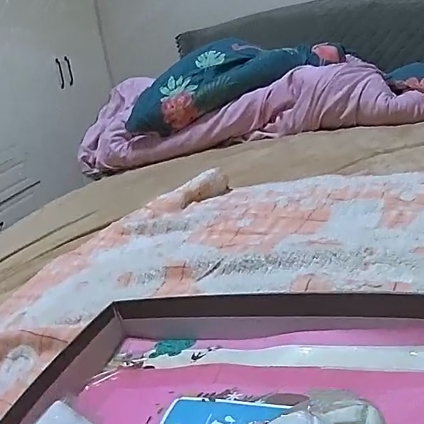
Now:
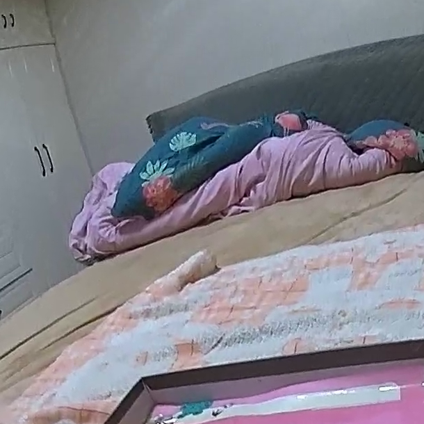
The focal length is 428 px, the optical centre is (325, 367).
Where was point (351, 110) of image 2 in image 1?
[393, 52]
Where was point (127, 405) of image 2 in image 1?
[91, 334]
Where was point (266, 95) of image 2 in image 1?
[305, 25]
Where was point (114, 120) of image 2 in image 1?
[142, 38]
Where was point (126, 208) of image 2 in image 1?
[141, 122]
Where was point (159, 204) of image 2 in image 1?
[177, 121]
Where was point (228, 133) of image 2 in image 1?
[259, 57]
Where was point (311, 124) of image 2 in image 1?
[349, 58]
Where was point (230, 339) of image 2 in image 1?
[229, 266]
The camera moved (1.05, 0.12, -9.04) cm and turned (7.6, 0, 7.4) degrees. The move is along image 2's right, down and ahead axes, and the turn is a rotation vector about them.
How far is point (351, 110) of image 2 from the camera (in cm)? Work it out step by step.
Same point in image 1: (393, 52)
Lens distortion: too large to triangulate
Estimated depth ≈ 174.1 cm
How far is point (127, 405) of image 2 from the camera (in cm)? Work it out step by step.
Same point in image 1: (91, 334)
Lens distortion: too large to triangulate
Estimated depth ≈ 39.4 cm
